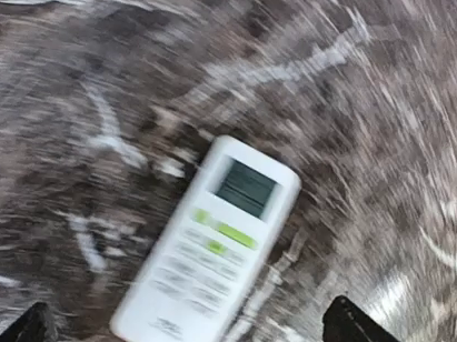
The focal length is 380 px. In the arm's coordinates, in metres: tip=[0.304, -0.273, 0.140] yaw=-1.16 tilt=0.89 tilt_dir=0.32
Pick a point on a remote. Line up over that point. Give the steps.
Remote: pixel (181, 303)
Spot straight below the gripper: (169, 311)
Gap right in the image ≈ 0.007 m
Gap up in the image ≈ 0.004 m
Image right, in the arm's axes = (cos(yaw), sin(yaw)) = (cos(-1.16), sin(-1.16)) = (0.399, -0.917)
Image up, in the arm's axes = (-sin(yaw), cos(yaw)) = (0.917, 0.399)
Move = gap right × image right + gap up × image up = 0.007 × (0.399, -0.917) + 0.004 × (0.917, 0.399) = (0.006, -0.005) m
New position = tip + move = (0.304, -0.273) + (0.006, -0.005) = (0.310, -0.278) m
Length of the move = √(0.006² + (-0.005)²) = 0.008 m
Lined up already (within 0.02 m)? 0.008 < 0.02, so yes
